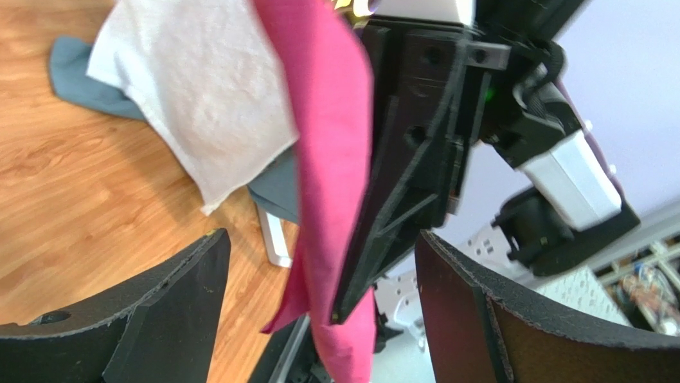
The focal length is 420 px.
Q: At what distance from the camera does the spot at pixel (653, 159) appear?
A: 73.3 cm.
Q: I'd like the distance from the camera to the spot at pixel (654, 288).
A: 429.7 cm.
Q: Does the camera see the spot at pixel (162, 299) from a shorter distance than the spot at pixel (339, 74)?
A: Yes.
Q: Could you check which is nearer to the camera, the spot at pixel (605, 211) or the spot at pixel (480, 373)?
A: The spot at pixel (480, 373).
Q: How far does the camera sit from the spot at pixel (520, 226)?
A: 50.2 cm.
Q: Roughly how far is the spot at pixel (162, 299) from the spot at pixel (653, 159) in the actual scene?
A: 87.1 cm.
